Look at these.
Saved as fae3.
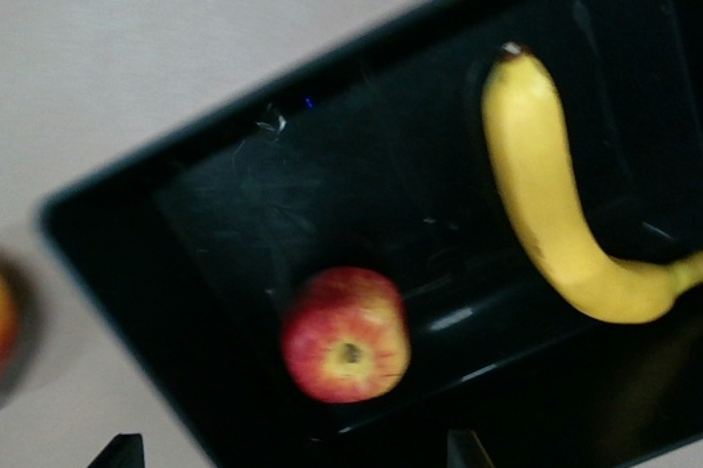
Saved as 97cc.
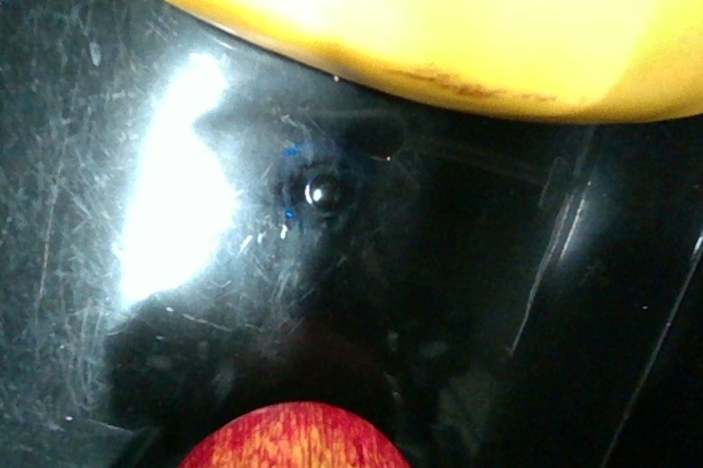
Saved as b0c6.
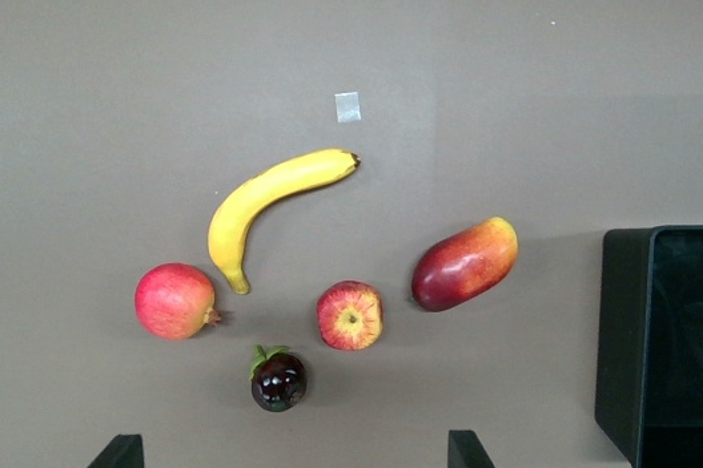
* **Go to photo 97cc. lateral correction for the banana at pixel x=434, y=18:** Right.
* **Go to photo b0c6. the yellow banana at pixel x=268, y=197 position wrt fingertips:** 2.1 inches to the left, then 3.3 inches up, then 14.4 inches forward.
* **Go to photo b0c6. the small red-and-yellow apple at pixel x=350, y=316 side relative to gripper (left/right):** Right.
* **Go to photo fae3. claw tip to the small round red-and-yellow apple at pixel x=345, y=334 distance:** 4.1 inches.
